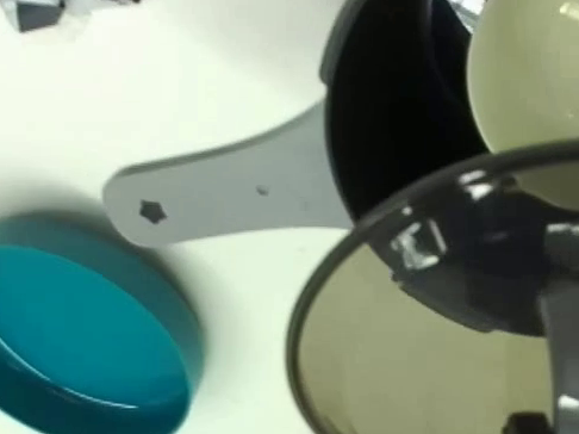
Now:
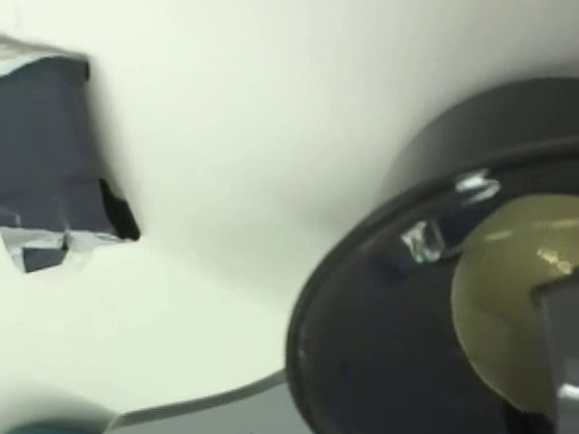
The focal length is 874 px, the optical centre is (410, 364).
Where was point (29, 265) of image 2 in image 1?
[23, 23]
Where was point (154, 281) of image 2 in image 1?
[154, 53]
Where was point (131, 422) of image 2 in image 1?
[132, 173]
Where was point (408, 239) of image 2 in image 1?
moved
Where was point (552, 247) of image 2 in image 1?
moved
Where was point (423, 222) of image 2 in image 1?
moved
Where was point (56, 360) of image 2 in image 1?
[48, 142]
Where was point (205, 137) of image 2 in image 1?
out of view
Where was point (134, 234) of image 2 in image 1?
out of view
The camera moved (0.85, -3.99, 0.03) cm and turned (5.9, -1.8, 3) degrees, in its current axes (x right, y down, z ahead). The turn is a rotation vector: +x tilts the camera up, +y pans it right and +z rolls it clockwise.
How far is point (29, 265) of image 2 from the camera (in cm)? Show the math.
In image 1: (23, 23)
Lens distortion: small
With the camera's turn undone = (23, 23) rotated by (-5.9, 1.8, -3) degrees = (53, 146)
Parallax in y = 146 − 265 = -119 px
Pixels from centre = 146 − 364 = -218 px
Depth = (focal length × move down − pixels from centre × move ahead) ÷ parallax = (874 × (-3.99) − (-218) × 0.03) ÷ (-119) = (-3487.26 − (-6.54)) ÷ (-119) = -3480.72 ÷ (-119) = 29.2 cm
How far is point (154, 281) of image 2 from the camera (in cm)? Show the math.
In image 1: (154, 53)
Lens distortion: small
With the camera's turn undone = (154, 53) rotated by (-5.9, 1.8, -3) degrees = (178, 166)
Parallax in y = 166 − 281 = -115 px
Pixels from centre = 166 − 364 = -198 px
Depth = (focal length × move down − pixels from centre × move ahead) ÷ parallax = (874 × (-3.99) − (-198) × 0.03) ÷ (-115) = (-3487.26 − (-5.94)) ÷ (-115) = -3481.32 ÷ (-115) = 30.3 cm
